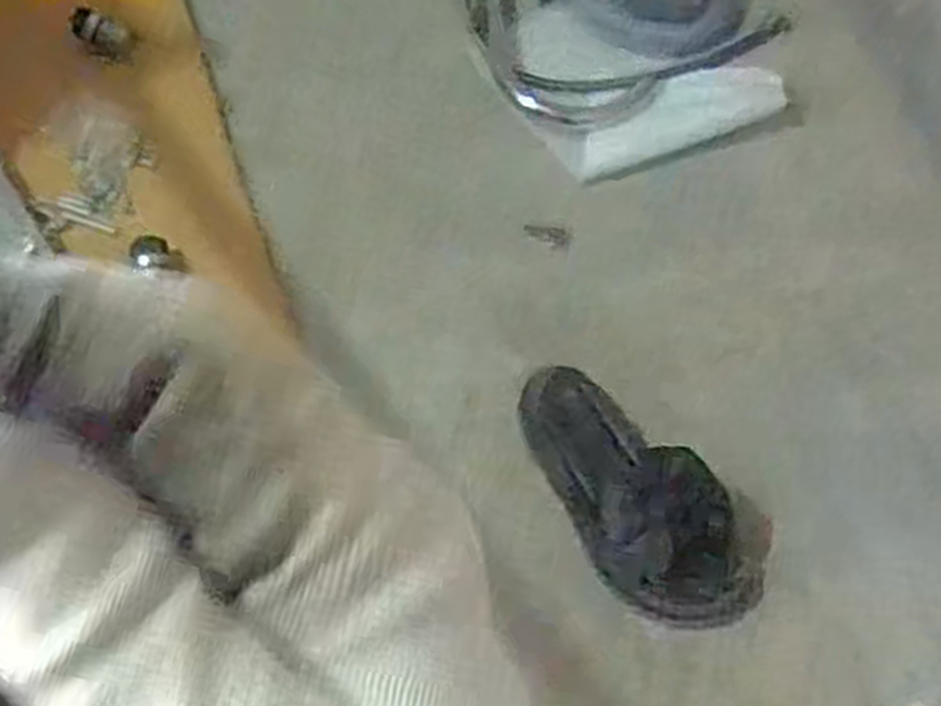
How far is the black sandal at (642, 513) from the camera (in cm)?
88.1
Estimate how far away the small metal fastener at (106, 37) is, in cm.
118.3
